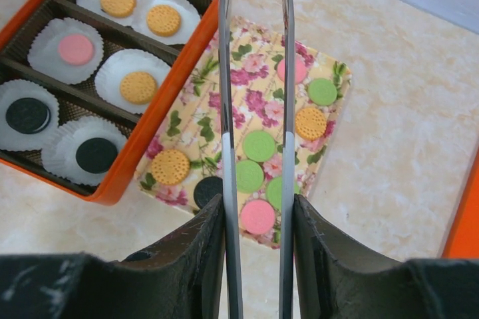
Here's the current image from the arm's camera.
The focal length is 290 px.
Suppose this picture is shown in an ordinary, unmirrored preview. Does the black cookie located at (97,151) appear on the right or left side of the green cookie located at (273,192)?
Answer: left
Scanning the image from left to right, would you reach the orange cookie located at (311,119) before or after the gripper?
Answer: after
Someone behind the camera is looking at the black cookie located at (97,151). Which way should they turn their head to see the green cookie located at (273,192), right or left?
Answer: right
